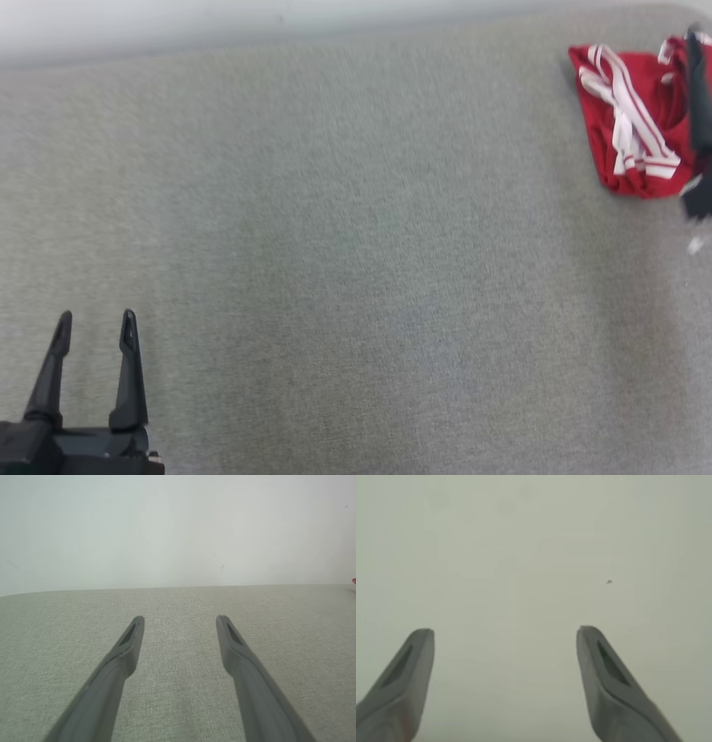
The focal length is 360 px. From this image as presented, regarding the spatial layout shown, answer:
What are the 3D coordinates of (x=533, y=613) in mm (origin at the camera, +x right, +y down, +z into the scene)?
(-2, 7, 484)

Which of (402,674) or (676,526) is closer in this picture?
(402,674)

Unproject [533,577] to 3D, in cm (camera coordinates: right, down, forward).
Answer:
(-0.2, -4.0, 47.3)

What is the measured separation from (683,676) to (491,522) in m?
0.342

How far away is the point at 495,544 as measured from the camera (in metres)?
0.460

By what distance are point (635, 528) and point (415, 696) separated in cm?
42.5

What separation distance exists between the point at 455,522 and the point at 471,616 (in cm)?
12.3

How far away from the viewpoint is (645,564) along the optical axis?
0.476 meters

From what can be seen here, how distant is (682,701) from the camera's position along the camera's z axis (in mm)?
528

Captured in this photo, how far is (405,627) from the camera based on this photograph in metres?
0.480

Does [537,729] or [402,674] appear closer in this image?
[402,674]

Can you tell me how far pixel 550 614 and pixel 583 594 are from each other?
0.051 metres

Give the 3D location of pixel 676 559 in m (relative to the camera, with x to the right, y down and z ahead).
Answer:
(0.183, -0.063, 0.477)

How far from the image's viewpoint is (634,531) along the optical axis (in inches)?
18.31

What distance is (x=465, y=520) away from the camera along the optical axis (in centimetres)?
45.0

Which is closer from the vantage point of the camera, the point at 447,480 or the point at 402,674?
the point at 402,674

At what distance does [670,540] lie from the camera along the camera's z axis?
18.53 inches

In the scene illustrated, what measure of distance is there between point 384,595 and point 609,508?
0.309 m

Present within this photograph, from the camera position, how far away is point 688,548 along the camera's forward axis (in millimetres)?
474

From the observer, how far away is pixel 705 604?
0.493 metres

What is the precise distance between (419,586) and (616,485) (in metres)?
0.278
